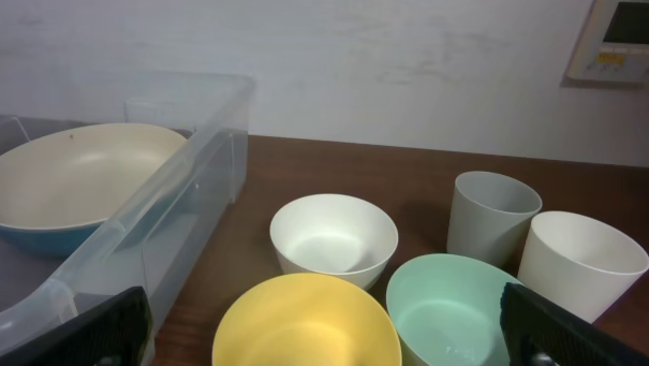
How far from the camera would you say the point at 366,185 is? It's roughly 497 mm from the lens.
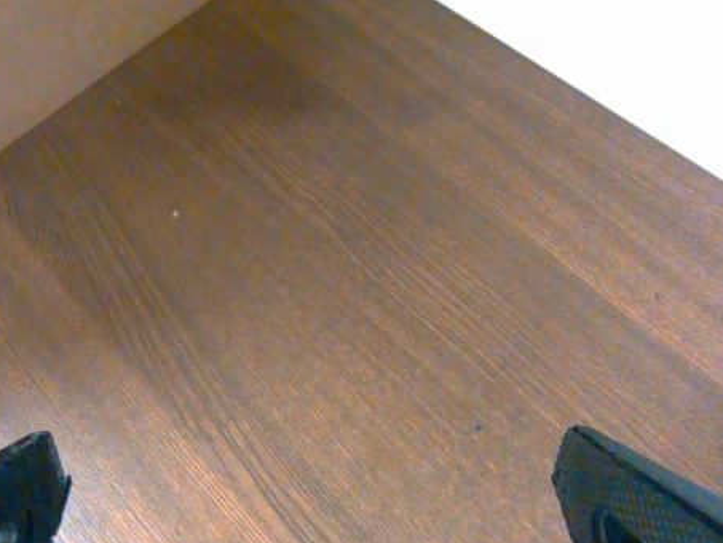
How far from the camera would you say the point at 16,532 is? It's roughly 77 mm from the lens.
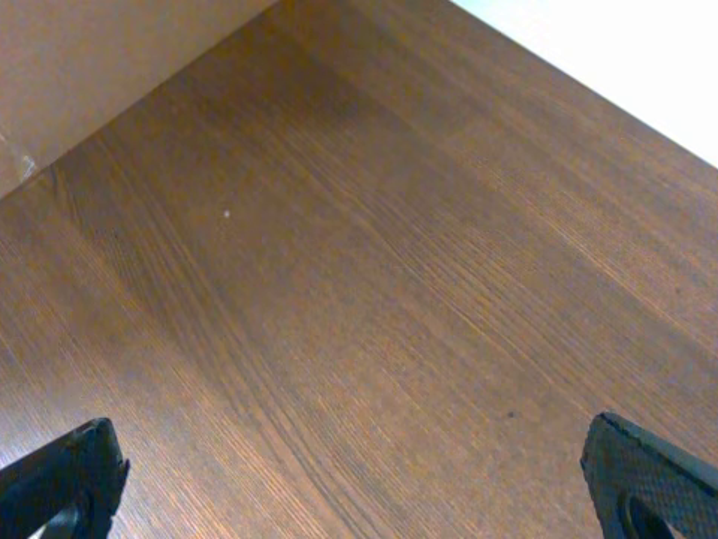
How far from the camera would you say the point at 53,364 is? It's roughly 375 mm from the lens.
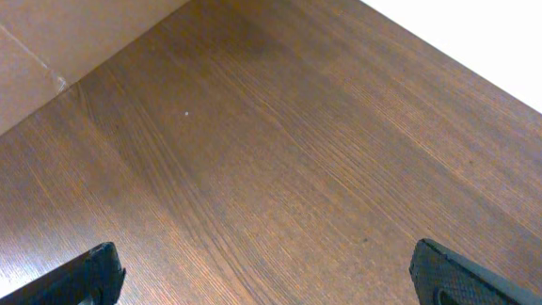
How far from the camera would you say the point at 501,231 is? It's roughly 342 mm from the lens.
